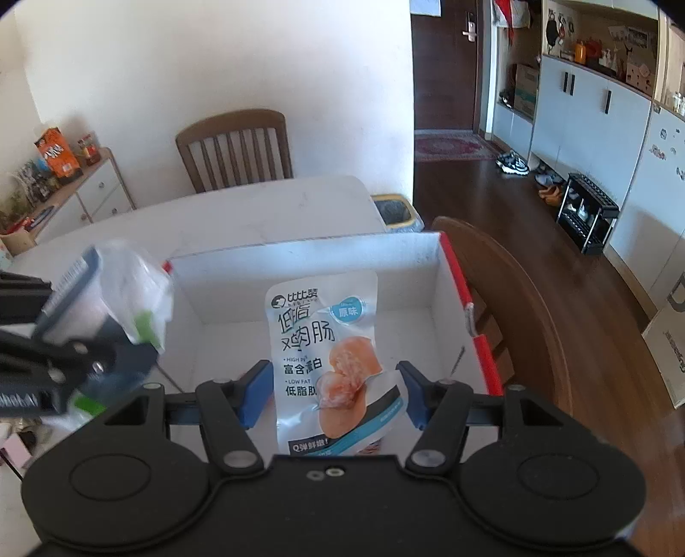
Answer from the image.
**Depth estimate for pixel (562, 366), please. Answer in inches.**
9.5 in.

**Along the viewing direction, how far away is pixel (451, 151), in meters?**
2.346 m.

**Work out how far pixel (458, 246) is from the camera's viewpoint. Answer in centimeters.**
42.0 cm.

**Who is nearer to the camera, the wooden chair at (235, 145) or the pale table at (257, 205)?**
The pale table.

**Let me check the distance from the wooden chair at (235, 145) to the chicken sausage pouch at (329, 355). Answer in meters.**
1.198 m.

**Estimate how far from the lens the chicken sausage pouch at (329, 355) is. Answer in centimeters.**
13.9 cm.

